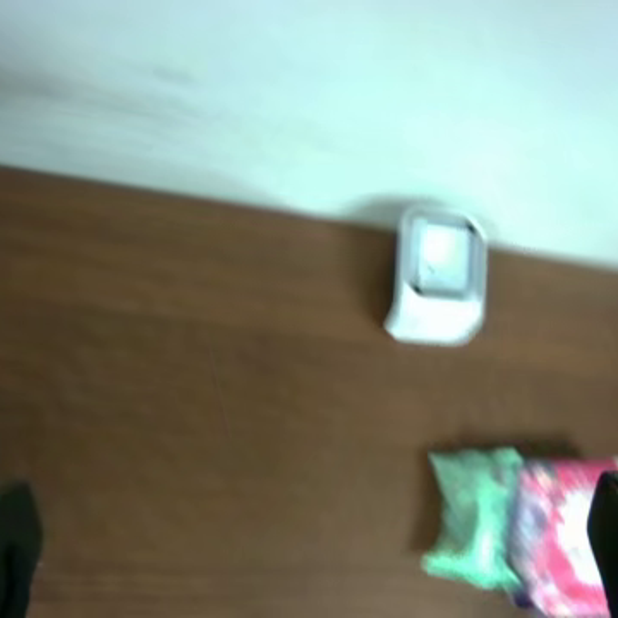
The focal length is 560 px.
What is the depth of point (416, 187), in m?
0.61
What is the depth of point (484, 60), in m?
0.46
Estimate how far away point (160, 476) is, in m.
0.52
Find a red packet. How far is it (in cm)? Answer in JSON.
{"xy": [551, 558], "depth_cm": 49.5}
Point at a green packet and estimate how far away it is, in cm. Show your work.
Location: (476, 472)
Edges: (471, 584), (472, 450)
Size in the image = sqrt((472 - 471)**2 + (584 - 450)**2) = 134 px
Physical size ~ 12.1 cm
Depth = focal length * physical size / size in the image = 560 * 12.1 / 134 = 50.6 cm
